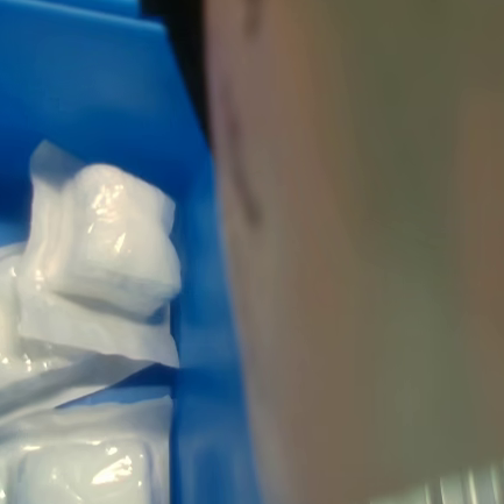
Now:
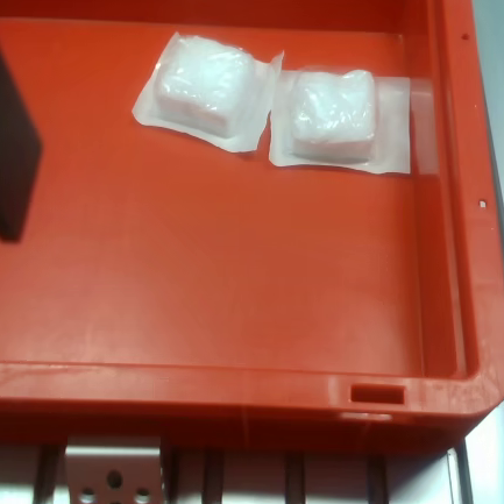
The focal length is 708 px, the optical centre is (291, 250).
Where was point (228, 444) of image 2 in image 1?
out of view
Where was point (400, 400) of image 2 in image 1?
out of view
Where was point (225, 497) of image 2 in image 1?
out of view
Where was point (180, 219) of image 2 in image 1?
out of view
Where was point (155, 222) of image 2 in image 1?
out of view
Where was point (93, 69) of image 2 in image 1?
out of view
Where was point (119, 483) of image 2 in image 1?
out of view
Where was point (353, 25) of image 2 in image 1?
out of view
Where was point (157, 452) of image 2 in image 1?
out of view
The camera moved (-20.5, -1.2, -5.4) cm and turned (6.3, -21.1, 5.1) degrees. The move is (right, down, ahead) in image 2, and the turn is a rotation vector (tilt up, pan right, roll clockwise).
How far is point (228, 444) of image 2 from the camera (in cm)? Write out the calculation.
Same point in image 1: out of view, so can't triangulate
Depth ≈ 33.3 cm
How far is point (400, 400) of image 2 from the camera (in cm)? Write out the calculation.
Same point in image 1: out of view, so can't triangulate
Depth ≈ 28.1 cm
